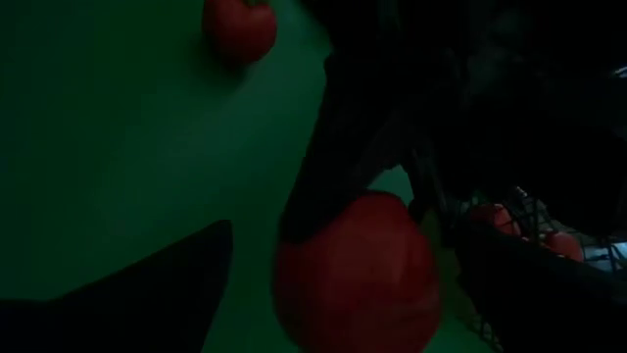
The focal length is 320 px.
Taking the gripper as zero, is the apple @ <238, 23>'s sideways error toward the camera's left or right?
left
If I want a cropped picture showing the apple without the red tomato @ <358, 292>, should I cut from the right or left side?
right
